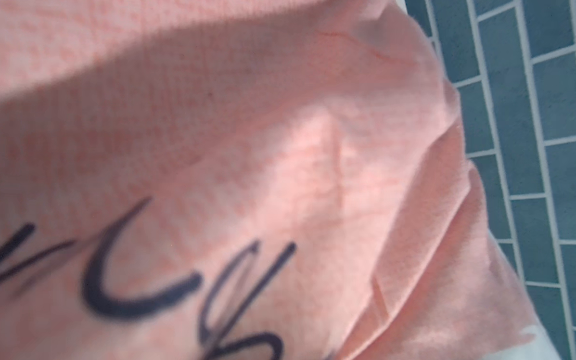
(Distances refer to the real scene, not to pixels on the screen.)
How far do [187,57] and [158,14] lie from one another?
0.01 meters

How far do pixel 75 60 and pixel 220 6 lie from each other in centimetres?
3.6

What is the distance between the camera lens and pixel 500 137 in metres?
0.45

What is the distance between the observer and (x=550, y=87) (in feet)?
1.33

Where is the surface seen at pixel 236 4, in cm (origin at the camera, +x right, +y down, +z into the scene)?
(-1.4, -4.2, 8.2)

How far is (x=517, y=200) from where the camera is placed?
1.553ft

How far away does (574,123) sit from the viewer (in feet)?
1.34

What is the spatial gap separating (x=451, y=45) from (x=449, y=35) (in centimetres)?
1.1

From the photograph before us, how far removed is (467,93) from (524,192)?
143 mm

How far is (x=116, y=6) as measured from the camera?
6.3cm

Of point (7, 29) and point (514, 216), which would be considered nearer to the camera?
point (7, 29)

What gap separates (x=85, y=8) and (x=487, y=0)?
17.92 inches

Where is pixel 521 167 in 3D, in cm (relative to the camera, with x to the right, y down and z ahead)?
(29.2, -1.4, 45.4)

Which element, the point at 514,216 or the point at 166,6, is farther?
the point at 514,216

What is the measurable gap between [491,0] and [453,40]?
50mm

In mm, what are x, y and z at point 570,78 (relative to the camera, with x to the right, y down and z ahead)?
(299, -101, 394)

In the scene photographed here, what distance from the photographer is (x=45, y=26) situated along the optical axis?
5.6 cm

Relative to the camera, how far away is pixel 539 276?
0.50 m

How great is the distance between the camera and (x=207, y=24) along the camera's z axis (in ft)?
0.25

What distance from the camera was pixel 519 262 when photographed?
1.653 ft
